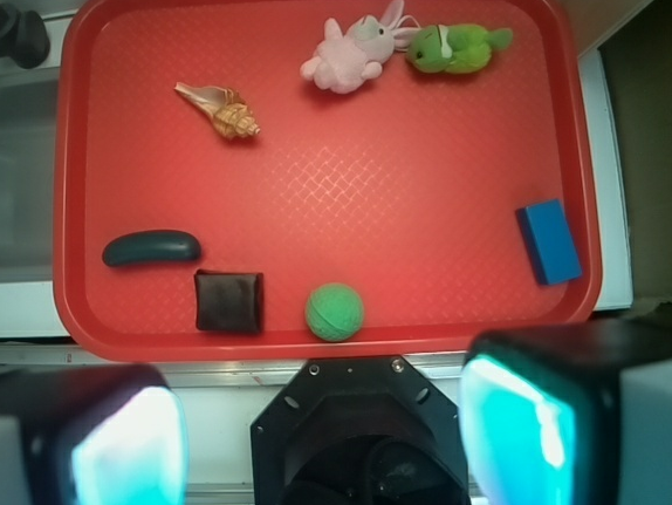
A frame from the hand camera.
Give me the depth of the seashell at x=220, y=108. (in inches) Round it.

11 inches

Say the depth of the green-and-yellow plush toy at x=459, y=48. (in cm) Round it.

27 centimeters

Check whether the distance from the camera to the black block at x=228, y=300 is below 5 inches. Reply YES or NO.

NO

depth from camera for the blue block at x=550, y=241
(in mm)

283 millimeters

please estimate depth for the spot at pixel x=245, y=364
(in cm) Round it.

28 centimeters

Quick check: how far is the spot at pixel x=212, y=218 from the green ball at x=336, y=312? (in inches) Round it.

5 inches

